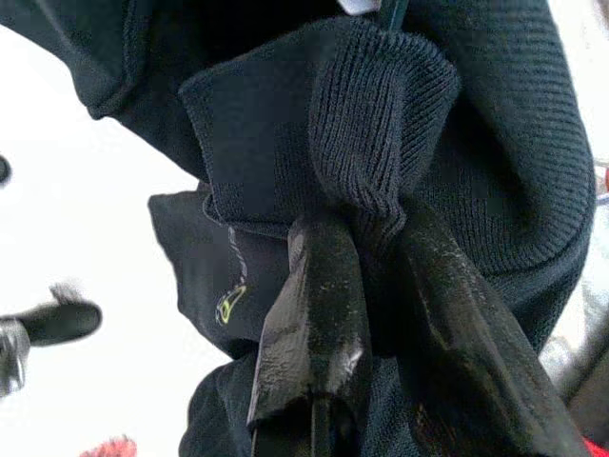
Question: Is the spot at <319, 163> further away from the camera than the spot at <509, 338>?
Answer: Yep

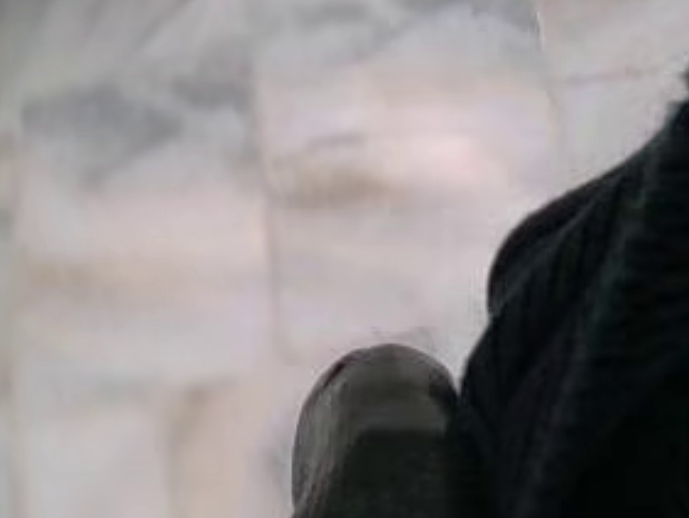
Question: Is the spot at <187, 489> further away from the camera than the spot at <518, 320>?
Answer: Yep

